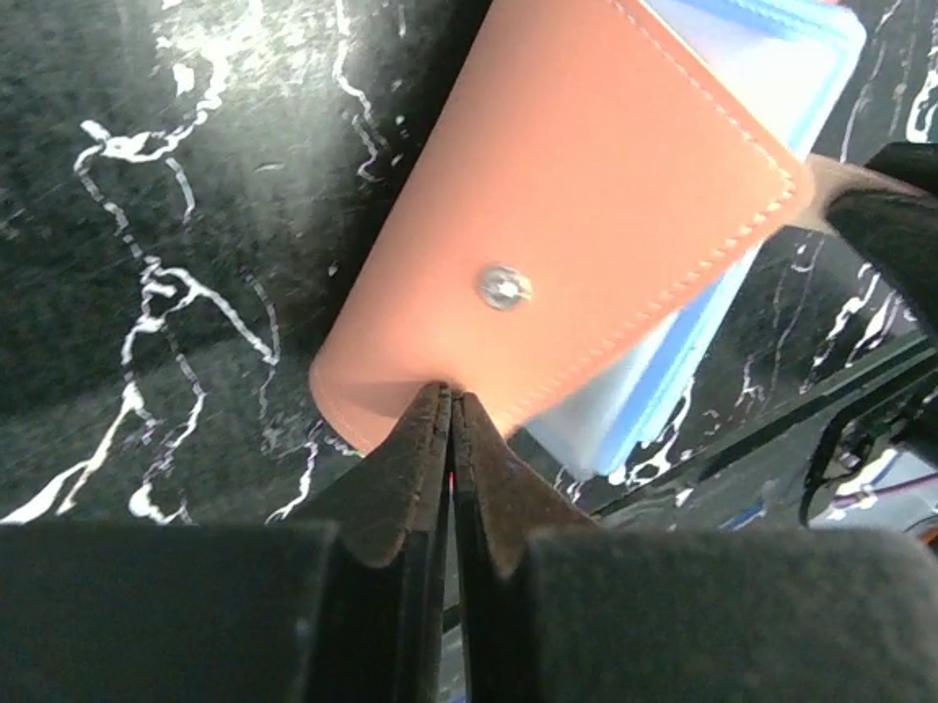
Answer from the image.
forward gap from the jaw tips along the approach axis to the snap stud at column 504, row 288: 0.01 m
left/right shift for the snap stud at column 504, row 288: Right 0.01 m
